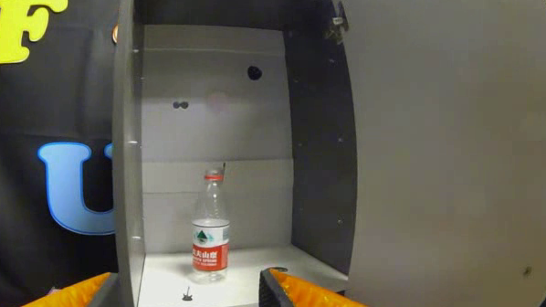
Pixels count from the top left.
**Distance of the point at (321, 20) relative to the white shelf at pixel (192, 293)? I need it in centimeters.**
I'd say 60.5 cm.

**Distance of the open grey cabinet at pixel (128, 171) relative to the point at (156, 185)? I need it in centimeters.**
I'd say 25.9 cm.

**Distance of the point at (151, 119) relative to the point at (378, 149)? I need it in centimeters.**
I'd say 45.8 cm.

**Distance of the point at (30, 42) relative to the point at (355, 37)? I need it in centimeters.**
I'd say 87.8 cm.

